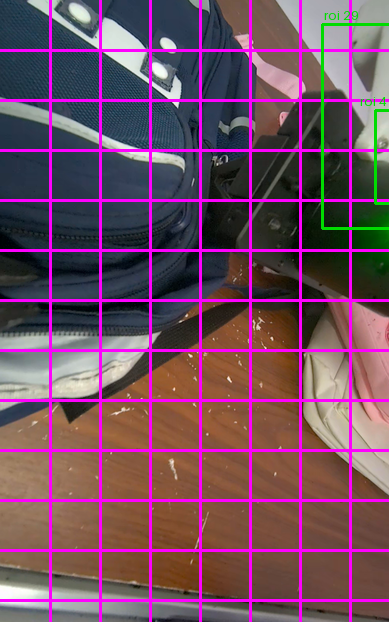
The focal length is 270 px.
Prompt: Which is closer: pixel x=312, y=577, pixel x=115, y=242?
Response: Comparing how far pixel x=312, y=577 and pixel x=115, y=242 are from the camera, the nearer is pixel x=115, y=242.

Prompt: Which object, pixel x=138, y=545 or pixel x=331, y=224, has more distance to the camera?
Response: Looking at pixel x=138, y=545 and pixel x=331, y=224, the one further back is pixel x=138, y=545.

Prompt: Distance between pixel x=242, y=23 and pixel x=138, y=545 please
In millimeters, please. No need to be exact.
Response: Between pixel x=242, y=23 and pixel x=138, y=545, the distance is 557 mm.

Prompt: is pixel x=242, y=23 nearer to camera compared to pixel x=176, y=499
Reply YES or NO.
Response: NO.

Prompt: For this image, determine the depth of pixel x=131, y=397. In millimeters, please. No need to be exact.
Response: Pixel x=131, y=397 appears at a camera distance of 216 mm.

